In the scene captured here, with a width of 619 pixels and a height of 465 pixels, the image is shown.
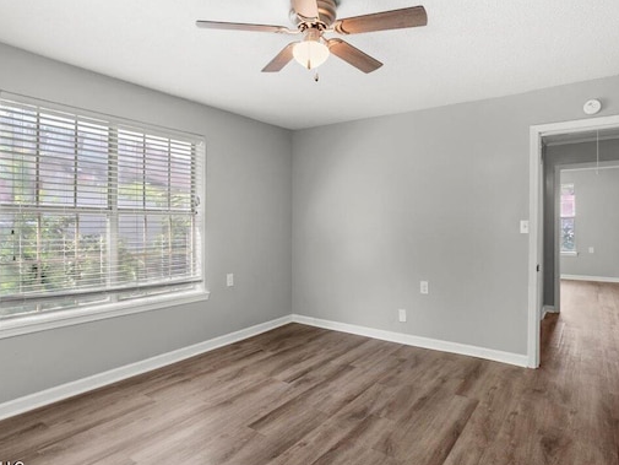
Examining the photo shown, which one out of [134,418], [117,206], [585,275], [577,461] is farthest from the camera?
[585,275]

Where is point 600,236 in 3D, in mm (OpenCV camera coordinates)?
(6487, 82, 8503)

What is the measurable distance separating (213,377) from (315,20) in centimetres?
281

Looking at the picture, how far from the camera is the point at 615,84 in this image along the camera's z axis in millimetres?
3119

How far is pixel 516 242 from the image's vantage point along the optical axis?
3586mm

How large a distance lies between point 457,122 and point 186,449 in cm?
367

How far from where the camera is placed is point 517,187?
11.7ft

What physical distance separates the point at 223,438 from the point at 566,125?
3.68m

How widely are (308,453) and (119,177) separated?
261 centimetres

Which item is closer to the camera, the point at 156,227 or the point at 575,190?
the point at 156,227

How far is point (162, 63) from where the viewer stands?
113 inches

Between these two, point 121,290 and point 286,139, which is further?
point 286,139

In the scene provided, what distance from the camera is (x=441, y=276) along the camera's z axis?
399cm

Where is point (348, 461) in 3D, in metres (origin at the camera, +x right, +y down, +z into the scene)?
(0.22, 1.27, 2.12)

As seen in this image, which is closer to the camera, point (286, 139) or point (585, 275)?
point (286, 139)

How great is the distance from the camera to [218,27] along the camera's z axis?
1.85 meters

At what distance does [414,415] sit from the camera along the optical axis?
8.65 ft

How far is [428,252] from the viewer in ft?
13.4

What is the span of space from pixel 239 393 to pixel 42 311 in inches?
62.7

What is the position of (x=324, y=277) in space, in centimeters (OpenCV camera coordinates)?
(19, 57, 483)

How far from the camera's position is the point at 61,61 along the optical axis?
9.35 feet

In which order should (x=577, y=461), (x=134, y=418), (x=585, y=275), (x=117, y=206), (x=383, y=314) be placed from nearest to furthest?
(x=577, y=461) → (x=134, y=418) → (x=117, y=206) → (x=383, y=314) → (x=585, y=275)

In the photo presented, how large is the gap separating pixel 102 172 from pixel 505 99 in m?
3.70
